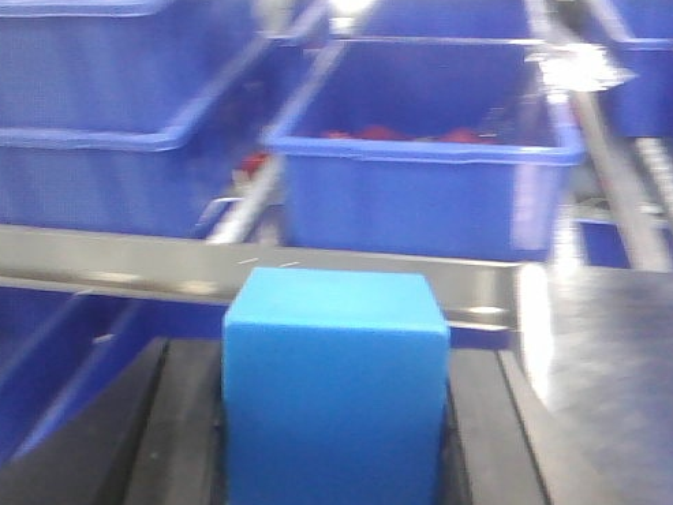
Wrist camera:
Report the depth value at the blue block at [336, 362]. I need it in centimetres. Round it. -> 10
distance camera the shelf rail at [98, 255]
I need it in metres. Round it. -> 0.84
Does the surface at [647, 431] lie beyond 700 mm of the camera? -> No.
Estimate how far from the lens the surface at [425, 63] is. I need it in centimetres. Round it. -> 117
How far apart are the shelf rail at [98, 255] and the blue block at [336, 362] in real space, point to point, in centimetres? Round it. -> 80
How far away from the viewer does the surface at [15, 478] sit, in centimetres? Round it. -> 8
